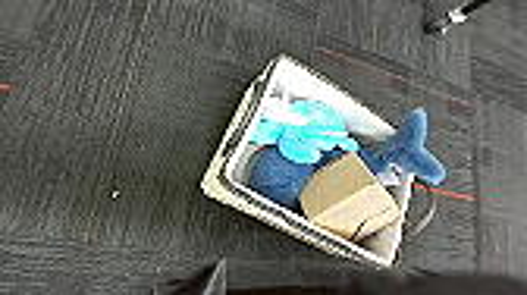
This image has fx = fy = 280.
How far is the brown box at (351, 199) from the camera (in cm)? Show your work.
Real size: about 12.0 cm
Endpoints: (318, 221), (376, 183)
Apparent size = sqrt((376 - 318)^2 + (221 - 183)^2) = 69 px
Depth = focal length * real size / apparent size = 280 * 12.0 / 69 = 48.7 cm
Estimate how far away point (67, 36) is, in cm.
56.0
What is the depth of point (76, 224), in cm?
51.7
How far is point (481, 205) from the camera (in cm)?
91.0
